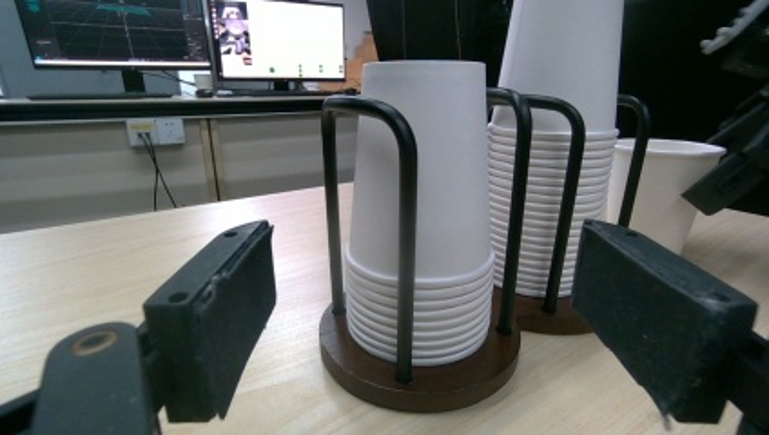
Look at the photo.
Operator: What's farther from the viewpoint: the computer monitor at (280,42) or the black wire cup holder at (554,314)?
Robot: the computer monitor
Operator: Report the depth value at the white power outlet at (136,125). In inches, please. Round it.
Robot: 51in
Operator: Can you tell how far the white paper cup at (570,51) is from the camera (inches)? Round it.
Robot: 8in
